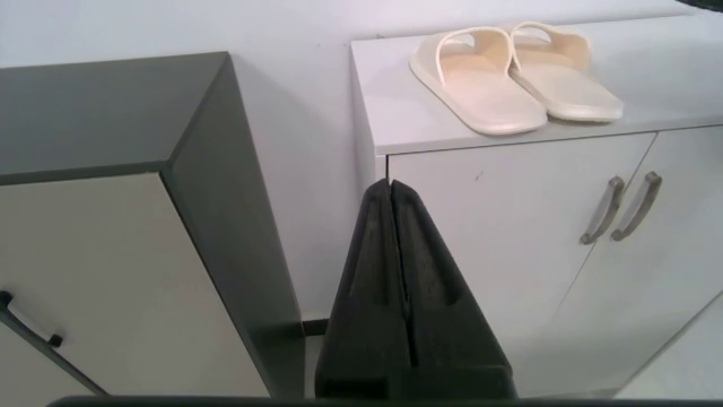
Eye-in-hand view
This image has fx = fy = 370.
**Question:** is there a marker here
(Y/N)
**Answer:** N

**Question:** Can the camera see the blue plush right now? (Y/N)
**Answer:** N

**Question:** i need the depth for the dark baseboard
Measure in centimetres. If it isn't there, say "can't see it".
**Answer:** It's 89.5 cm away.

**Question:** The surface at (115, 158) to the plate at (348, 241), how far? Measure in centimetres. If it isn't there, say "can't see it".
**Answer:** can't see it

